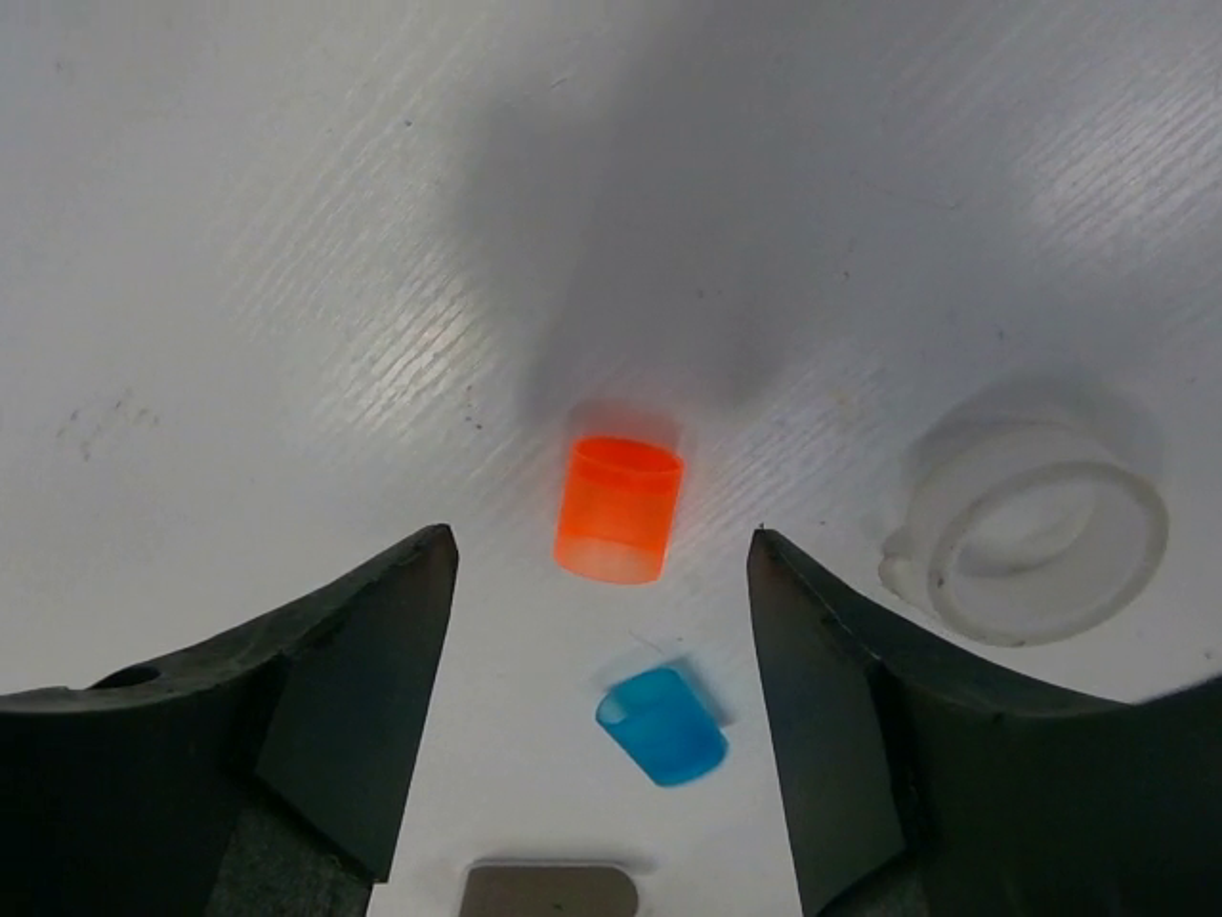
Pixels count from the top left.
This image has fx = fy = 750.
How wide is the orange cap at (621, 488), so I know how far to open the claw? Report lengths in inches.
About 1.0 inches
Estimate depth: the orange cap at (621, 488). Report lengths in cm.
About 16.8 centimeters
